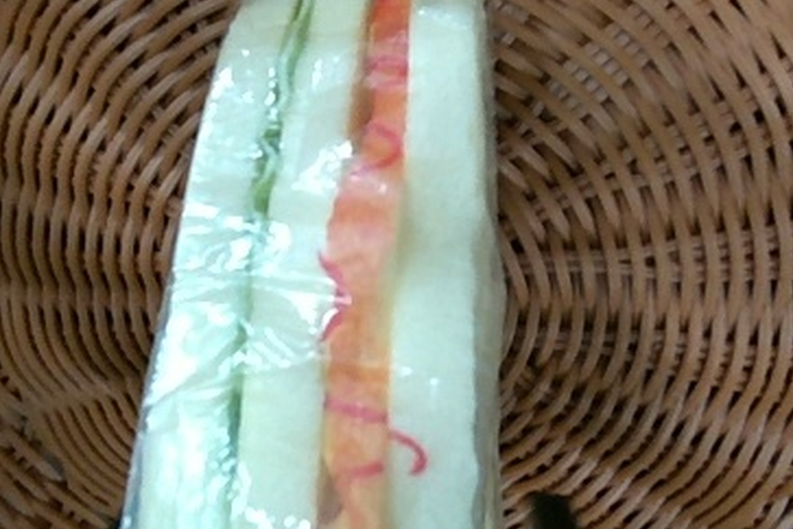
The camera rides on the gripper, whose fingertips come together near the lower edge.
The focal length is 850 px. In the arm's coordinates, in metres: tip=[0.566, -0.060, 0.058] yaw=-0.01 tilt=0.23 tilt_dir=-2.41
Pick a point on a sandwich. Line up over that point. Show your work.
Sandwich: at (337, 374)
Spot straight below the gripper: (401, 406)
Offset right in the picture ≈ 0.007 m (as if seen from straight overhead; perspective puts the point's pixel left of the landing spot)
Offset up in the picture ≈ 0.047 m
Picture right, in the arm's axes = (cos(yaw), sin(yaw)) = (cos(-0.01), sin(-0.01)) = (1.000, -0.010)
Picture up, in the arm's axes = (-sin(yaw), cos(yaw)) = (0.010, 1.000)
Move = offset right * picture right + offset up * picture up = 0.007 * (1.000, -0.010) + 0.047 * (0.010, 1.000) = (0.007, 0.047) m
New position = tip + move = (0.566, -0.060) + (0.007, 0.047) = (0.573, -0.013) m
Length of the move = sqrt(0.007^2 + 0.047^2) = 0.048 m
Lined up already (within 0.02 m)? 0.048 >= 0.02, so no
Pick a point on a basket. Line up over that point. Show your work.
Basket: at (763, 200)
Spot straight below the gripper: (401, 406)
Offset right in the picture ≈ 0.077 m
Offset up in the picture ≈ 0.056 m
Picture right, in the arm's axes = (cos(yaw), sin(yaw)) = (cos(-0.01), sin(-0.01)) = (1.000, -0.010)
Picture up, in the arm's axes = (-sin(yaw), cos(yaw)) = (0.010, 1.000)
Move = offset right * picture right + offset up * picture up = 0.077 * (1.000, -0.010) + 0.056 * (0.010, 1.000) = (0.078, 0.055) m
New position = tip + move = (0.566, -0.060) + (0.078, 0.055) = (0.644, -0.005) m
Length of the move = sqrt(0.078^2 + 0.055^2) = 0.095 m
Lined up already (within 0.02 m)? 0.095 >= 0.02, so no
